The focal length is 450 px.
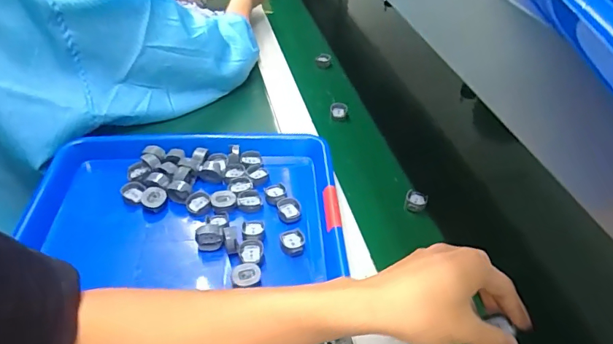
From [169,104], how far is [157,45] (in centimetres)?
8.7

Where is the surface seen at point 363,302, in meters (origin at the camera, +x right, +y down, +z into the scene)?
(0.040, 0.091, 0.312)

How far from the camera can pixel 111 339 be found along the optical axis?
0.962ft

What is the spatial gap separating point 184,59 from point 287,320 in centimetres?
42.5

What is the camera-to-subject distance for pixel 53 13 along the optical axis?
1.732ft

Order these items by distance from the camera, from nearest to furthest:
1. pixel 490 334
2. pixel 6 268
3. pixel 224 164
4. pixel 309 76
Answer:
pixel 6 268
pixel 490 334
pixel 224 164
pixel 309 76

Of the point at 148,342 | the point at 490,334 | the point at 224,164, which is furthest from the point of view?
the point at 224,164

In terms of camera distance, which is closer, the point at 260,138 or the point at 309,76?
the point at 260,138

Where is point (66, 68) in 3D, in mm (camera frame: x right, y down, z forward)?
(-304, -132, 566)

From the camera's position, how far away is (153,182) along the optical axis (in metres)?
0.51

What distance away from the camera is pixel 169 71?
60.9cm

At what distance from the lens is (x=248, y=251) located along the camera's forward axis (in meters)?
0.46

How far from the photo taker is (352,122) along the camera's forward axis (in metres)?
0.68

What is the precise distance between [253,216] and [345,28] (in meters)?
1.50

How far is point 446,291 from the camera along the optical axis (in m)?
0.32

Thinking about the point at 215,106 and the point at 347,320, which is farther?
the point at 215,106

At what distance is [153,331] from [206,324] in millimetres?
35

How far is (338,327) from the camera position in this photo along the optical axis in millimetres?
311

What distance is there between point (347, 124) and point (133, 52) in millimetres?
313

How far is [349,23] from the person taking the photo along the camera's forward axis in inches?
70.31

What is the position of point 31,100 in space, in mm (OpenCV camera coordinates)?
(-342, -89, 555)

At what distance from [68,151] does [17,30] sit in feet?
0.50

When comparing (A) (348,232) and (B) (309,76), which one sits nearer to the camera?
(A) (348,232)
